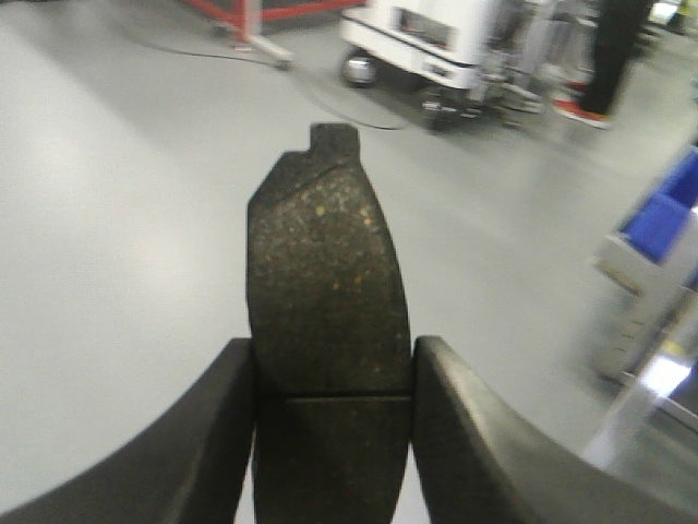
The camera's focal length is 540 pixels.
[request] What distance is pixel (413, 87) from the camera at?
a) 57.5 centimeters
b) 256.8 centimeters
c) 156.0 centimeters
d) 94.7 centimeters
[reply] b
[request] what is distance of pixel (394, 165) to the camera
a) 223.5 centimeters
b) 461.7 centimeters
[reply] a
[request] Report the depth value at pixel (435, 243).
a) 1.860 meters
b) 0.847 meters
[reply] a
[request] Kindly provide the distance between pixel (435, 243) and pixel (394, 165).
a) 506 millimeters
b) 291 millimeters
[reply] a
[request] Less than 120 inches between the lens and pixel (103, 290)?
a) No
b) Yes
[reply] b
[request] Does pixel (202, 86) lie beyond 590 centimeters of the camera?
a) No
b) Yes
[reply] a
